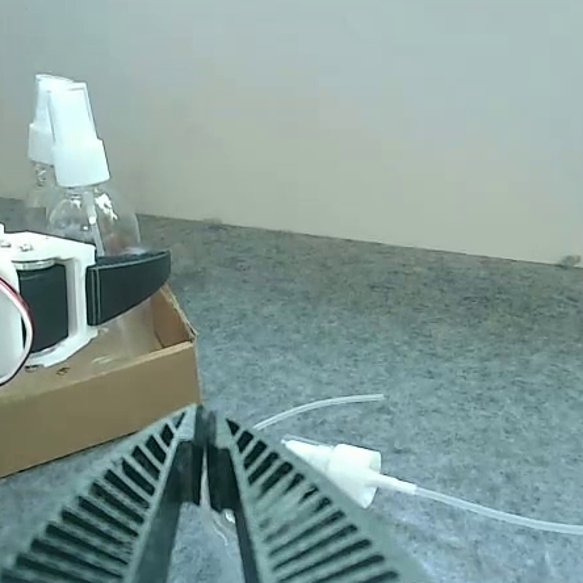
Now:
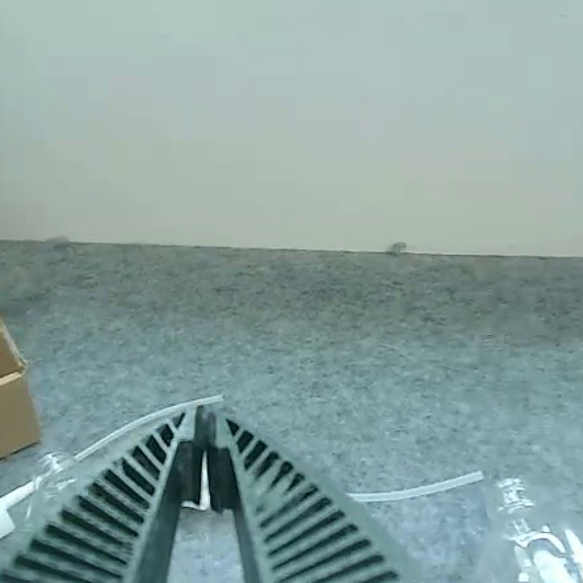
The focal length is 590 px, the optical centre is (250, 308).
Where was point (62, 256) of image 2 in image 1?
[216, 237]
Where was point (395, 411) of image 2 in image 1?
[572, 438]
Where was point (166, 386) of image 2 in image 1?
[321, 377]
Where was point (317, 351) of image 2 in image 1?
[480, 361]
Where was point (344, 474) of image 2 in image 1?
[513, 497]
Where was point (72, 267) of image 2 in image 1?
[226, 248]
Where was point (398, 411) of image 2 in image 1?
[575, 438]
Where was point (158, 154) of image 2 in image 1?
[322, 143]
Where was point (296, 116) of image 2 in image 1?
[477, 112]
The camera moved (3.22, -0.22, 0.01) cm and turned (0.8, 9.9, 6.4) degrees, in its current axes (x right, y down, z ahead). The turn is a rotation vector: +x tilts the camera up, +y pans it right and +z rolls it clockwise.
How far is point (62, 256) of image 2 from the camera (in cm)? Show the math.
In image 1: (216, 237)
Lens distortion: small
Corrected for the turn = (216, 237) rotated by (-0.8, -9.9, -6.4) degrees = (104, 254)
Disparity in x = 104 − 62 = 42 px
Pixels from centre = 104 − 250 = -146 px
Depth = (focal length × move right − pixels from centre × move ahead) ÷ disparity = (590 × 3.22 − (-146) × 0.01) ÷ 42 = (1899.8 − (-1.46)) ÷ 42 = 1901.26 ÷ 42 = 45.3 cm
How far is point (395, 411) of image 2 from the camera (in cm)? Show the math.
In image 1: (572, 438)
Lens distortion: small
Corrected for the turn = (572, 438) rotated by (-0.8, -9.9, -6.4) degrees = (462, 408)
Disparity in x = 462 − 395 = 67 px
Pixels from centre = 462 − 250 = 212 px
Depth = (focal length × move right − pixels from centre × move ahead) ÷ disparity = (590 × 3.22 − 212 × 0.01) ÷ 67 = (1899.8 − 2.12) ÷ 67 = 1897.68 ÷ 67 = 28.3 cm
